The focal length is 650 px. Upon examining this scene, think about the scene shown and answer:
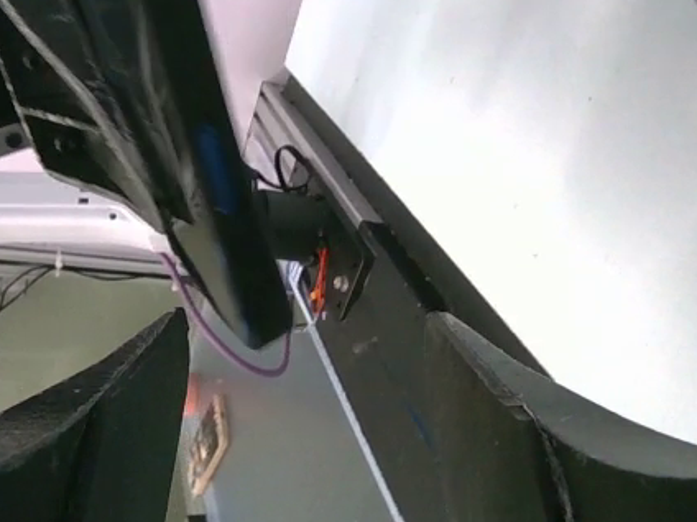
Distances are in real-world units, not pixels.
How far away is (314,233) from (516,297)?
0.242 metres

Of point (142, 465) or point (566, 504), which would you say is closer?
point (566, 504)

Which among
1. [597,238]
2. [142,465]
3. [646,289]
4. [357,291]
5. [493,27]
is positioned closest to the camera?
[142,465]

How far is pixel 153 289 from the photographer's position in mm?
916

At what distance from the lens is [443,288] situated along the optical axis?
0.445 m

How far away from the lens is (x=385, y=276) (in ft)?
1.616

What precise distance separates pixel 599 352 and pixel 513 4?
0.717 feet

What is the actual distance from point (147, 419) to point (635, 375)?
0.820ft

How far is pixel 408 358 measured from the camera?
45.3 cm

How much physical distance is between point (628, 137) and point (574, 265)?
6.7cm

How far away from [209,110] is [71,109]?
0.336ft

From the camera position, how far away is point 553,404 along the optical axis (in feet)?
0.296

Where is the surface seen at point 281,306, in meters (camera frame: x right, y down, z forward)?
(-0.015, 0.010, 0.146)

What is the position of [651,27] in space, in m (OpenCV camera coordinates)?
(0.141, -0.109, 0.302)

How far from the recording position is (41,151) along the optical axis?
21.7 centimetres

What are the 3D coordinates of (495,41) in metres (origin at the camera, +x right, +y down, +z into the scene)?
(0.092, -0.139, 0.407)

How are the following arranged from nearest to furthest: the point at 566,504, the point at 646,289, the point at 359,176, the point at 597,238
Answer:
the point at 566,504 → the point at 646,289 → the point at 597,238 → the point at 359,176

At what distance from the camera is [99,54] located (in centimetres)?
17.8

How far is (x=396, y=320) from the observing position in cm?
47.1

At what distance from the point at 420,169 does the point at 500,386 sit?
0.388 metres

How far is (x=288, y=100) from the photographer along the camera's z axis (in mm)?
773

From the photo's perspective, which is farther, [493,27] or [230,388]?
[230,388]

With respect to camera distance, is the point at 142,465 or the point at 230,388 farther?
the point at 230,388
